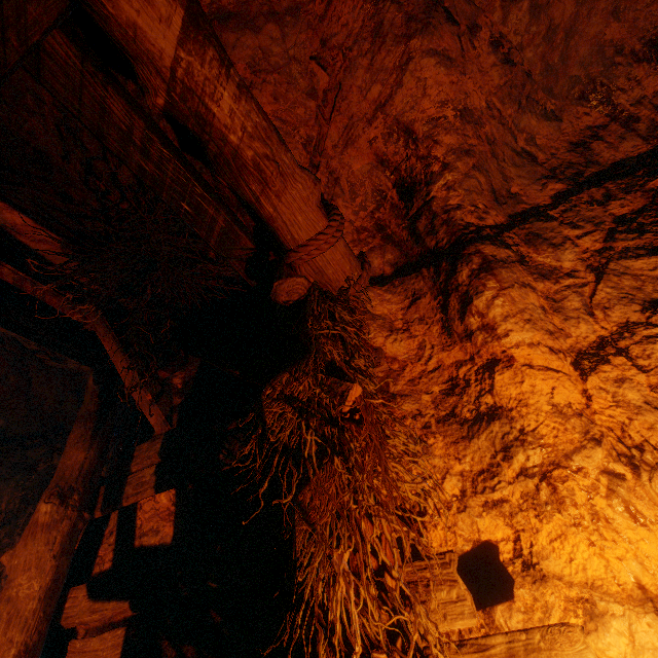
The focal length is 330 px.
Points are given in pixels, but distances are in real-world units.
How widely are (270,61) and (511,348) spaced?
224 cm

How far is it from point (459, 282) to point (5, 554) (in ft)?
12.3

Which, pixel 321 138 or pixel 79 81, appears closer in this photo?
pixel 79 81

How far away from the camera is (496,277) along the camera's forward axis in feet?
6.36

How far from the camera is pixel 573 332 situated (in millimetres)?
1875

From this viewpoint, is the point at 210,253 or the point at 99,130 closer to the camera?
the point at 99,130

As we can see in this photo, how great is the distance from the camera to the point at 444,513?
63.6 inches

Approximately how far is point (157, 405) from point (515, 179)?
3483 millimetres

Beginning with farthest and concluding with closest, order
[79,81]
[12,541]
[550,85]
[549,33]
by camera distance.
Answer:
[12,541], [550,85], [549,33], [79,81]

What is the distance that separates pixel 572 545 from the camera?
4.75 feet

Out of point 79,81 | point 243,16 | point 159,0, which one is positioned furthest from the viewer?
point 243,16

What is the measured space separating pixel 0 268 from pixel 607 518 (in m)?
4.10

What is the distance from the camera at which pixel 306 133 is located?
2258mm

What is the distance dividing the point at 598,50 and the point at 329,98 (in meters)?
1.90

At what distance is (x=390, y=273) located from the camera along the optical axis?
2557 mm

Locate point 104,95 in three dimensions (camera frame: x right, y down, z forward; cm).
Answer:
(-120, -125, 176)

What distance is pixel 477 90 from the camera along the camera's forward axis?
7.14 feet

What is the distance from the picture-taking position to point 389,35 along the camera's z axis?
191 centimetres

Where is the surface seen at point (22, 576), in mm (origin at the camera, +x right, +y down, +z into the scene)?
(-2164, 1744, 2320)

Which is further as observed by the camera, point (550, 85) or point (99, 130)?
point (550, 85)

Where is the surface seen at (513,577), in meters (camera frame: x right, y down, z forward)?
(0.87, 1.17, 1.56)

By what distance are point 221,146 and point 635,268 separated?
2.40 metres

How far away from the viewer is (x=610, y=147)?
2.35 metres
